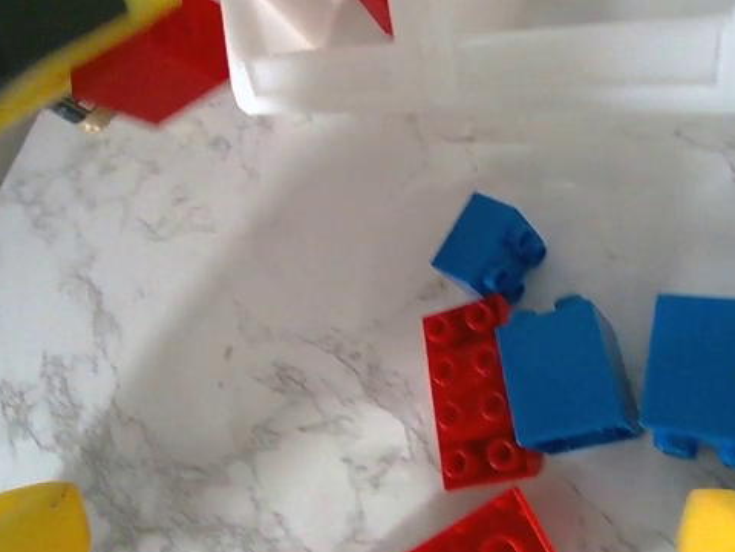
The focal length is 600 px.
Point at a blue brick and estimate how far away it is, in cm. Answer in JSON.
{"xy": [711, 394], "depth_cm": 15.7}
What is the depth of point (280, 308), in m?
0.296
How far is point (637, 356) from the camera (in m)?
0.200
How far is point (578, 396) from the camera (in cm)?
17.5
